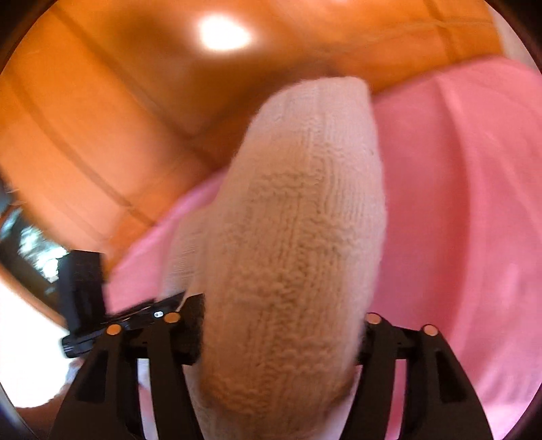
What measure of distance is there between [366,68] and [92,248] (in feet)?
4.419

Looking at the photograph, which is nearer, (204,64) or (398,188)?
(398,188)

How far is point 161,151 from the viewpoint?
482 millimetres

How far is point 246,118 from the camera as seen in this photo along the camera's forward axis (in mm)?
429

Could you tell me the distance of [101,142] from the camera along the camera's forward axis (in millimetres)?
435

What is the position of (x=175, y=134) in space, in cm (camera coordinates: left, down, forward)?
(23.6, -22.5, 45.1)

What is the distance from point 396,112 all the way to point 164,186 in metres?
0.608

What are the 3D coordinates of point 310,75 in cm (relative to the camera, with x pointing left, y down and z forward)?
(-8.5, -31.2, 35.3)

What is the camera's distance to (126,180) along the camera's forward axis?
54.5 centimetres

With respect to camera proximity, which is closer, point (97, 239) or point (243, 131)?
point (243, 131)

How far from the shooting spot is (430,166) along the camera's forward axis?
182 mm

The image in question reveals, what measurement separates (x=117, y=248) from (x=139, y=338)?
0.994 m

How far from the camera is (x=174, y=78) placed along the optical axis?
342 millimetres

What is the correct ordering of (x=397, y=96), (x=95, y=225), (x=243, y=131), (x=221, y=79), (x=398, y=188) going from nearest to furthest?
(x=398, y=188)
(x=397, y=96)
(x=221, y=79)
(x=243, y=131)
(x=95, y=225)

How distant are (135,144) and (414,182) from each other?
0.618 meters

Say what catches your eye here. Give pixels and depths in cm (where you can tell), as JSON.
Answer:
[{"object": "wooden board", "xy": [102, 136], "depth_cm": 42.2}, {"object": "garment", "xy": [298, 237]}, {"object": "pink sheet", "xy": [457, 219]}]

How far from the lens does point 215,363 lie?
2.66 inches

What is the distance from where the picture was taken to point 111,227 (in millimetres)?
705
